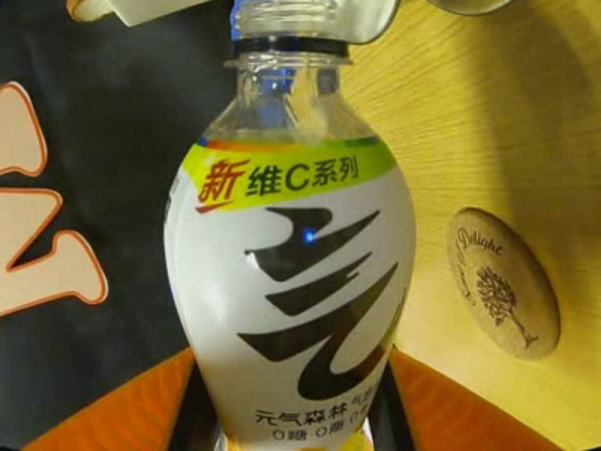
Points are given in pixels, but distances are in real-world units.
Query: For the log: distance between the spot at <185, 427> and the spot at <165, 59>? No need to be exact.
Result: around 650mm
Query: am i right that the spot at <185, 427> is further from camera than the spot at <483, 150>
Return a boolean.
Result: false
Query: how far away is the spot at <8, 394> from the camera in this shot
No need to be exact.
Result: around 713mm
